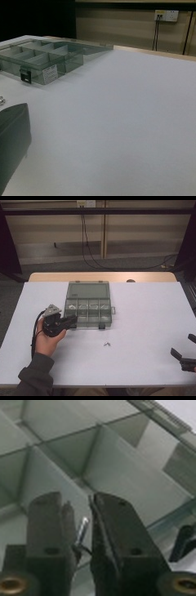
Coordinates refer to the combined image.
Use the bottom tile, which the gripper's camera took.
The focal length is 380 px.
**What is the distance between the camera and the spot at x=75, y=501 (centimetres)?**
~16.7cm

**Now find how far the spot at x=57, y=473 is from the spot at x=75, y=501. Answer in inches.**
~0.6in

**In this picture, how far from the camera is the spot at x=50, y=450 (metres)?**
~0.190m

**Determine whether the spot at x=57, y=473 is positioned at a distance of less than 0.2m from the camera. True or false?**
True

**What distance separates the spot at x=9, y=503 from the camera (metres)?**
~0.196m

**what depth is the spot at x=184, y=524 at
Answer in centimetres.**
~19.1cm

